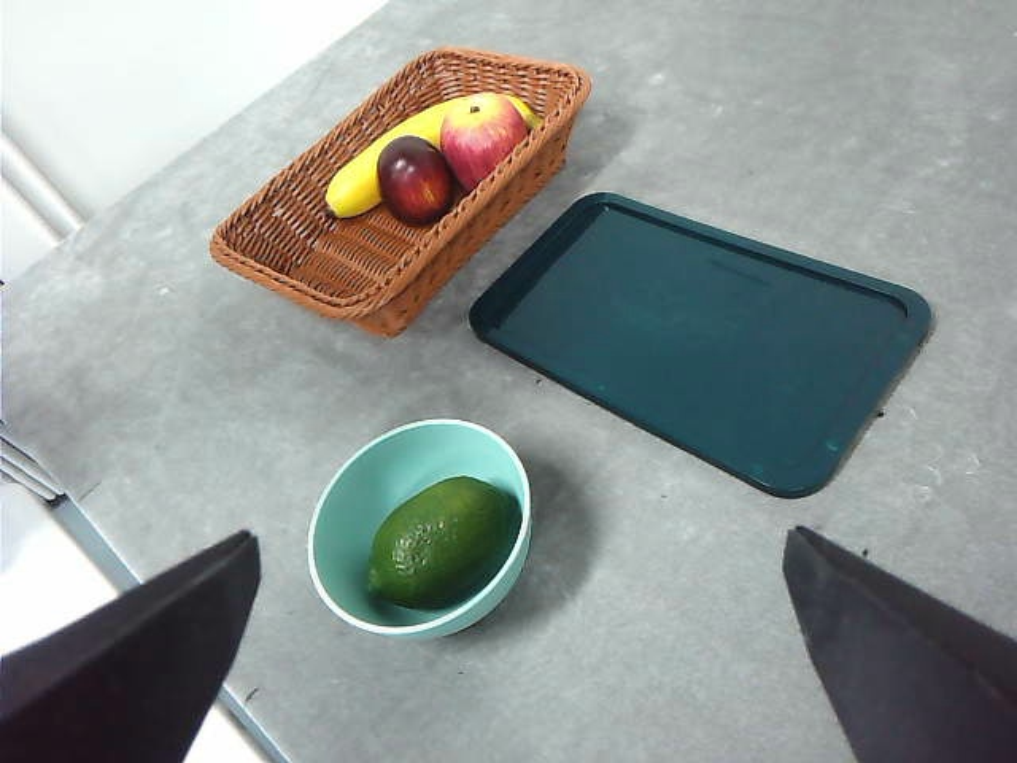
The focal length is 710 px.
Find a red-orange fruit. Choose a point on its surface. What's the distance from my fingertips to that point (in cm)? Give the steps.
Where the fingertips would meet: at (527, 551), depth ≈ 12.3 cm
Red-orange fruit: at (485, 134), depth ≈ 54.8 cm
Ahead = object depth - fingertip depth = 54.8 - 12.3 = 42.5 cm
Right of the fingertips ≈ -2.8 cm
Down from the fingertips ≈ -21.7 cm
Total distance = √(ahead² + right² + down²) = √(42.5² + (-2.8)² + (-21.7)²) = 47.8 cm
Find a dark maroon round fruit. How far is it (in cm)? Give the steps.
Location: (415, 178)
Edges: (380, 194), (446, 168)
Size in the image = √((446 - 380)² + (194 - 168)²) = 71 px
Actual size ≈ 5.8 cm
Distance from the camera = focal length × actual size / size in the image = 710 × 5.8 / 71 = 58.0 cm
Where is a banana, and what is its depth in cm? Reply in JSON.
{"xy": [367, 167], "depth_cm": 59.2}
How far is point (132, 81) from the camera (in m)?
0.93
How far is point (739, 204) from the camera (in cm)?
53.1
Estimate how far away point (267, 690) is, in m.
0.39
